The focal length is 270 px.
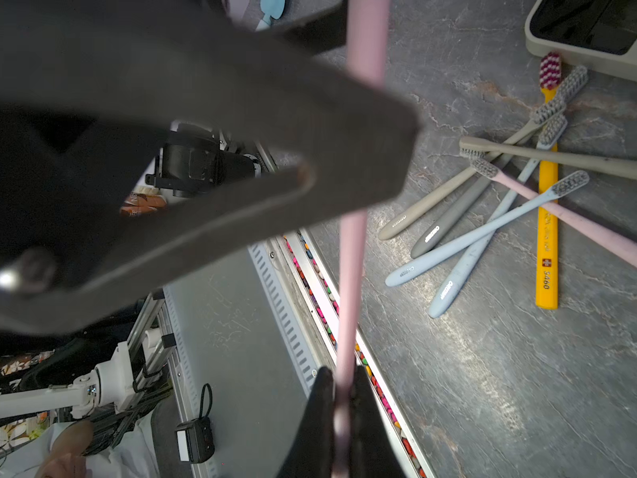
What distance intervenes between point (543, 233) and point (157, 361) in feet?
2.767

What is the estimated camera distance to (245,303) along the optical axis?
47.8cm

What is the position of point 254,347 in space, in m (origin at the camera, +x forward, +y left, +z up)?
(0.461, 0.105, -0.168)

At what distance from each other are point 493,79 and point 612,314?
191mm

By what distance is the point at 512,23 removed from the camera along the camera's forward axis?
0.681ft

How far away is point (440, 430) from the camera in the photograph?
0.254 metres

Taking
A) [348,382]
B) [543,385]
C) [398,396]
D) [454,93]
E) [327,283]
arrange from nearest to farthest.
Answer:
[348,382], [543,385], [454,93], [398,396], [327,283]

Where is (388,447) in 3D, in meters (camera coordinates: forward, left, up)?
(0.065, -0.017, -0.047)

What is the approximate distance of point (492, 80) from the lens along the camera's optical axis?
21.8 cm

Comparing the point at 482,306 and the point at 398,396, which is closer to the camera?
the point at 482,306

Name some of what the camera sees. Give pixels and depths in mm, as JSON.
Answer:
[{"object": "loose toothbrushes", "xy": [494, 227], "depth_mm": 216}]

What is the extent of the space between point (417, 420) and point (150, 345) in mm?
729

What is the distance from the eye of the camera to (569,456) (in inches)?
7.48

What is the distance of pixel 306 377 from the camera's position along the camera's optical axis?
378 millimetres

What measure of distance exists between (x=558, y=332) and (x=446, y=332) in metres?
0.084

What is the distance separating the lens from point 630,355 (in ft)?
0.548

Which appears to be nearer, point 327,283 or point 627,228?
point 627,228

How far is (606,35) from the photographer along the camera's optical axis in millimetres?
161
